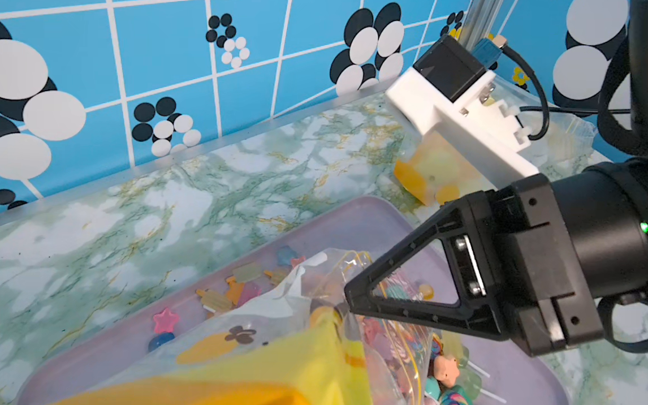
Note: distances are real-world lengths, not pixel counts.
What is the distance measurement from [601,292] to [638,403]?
0.886 ft

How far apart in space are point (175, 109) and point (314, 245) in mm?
240

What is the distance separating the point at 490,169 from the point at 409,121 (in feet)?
0.161

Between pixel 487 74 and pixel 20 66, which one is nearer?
pixel 487 74

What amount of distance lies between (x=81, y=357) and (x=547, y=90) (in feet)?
2.495

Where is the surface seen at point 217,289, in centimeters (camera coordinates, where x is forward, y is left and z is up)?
(36.1, 10.2, -7.8)

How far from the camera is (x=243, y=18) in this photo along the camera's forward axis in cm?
44.6

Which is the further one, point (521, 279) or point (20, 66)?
point (20, 66)

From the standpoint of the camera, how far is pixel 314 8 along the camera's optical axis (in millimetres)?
501

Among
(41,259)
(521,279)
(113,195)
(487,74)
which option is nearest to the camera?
(521,279)

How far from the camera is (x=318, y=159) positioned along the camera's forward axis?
0.500 metres

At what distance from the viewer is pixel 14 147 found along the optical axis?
14.65 inches

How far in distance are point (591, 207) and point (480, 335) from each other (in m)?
0.075

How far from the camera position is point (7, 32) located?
0.313 meters

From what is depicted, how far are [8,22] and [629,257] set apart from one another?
0.460 m

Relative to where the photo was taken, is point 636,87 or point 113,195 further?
point 113,195

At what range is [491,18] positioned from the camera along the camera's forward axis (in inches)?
27.93

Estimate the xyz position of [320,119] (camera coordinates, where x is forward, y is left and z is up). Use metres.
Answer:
(0.552, 0.005, 0.115)

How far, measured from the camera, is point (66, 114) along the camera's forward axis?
38.6 centimetres

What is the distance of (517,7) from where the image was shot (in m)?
0.677

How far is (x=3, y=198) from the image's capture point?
0.396 meters

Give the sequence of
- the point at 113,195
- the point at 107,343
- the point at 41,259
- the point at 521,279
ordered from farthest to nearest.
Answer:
the point at 113,195 > the point at 41,259 > the point at 107,343 > the point at 521,279

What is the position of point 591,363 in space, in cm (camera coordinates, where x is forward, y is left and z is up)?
(37.8, -24.8, -14.1)
